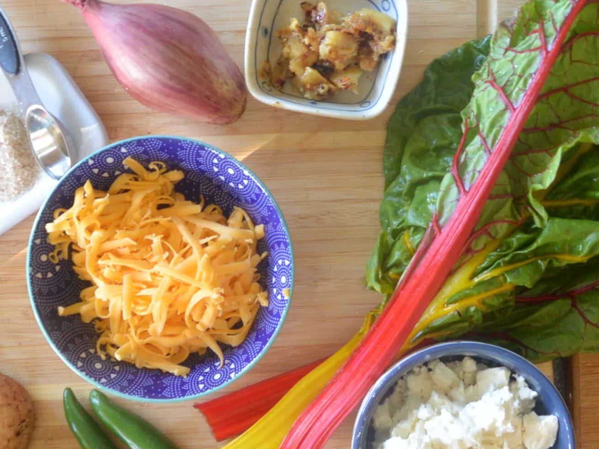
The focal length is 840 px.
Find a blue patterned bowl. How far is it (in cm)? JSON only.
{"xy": [195, 185], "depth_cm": 41.0}
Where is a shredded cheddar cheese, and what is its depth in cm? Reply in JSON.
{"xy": [159, 269], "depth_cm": 38.2}
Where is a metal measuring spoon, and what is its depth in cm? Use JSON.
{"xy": [4, 41], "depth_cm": 40.7}
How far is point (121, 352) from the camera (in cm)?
38.9
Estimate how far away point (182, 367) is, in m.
0.394
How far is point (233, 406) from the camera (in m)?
0.422
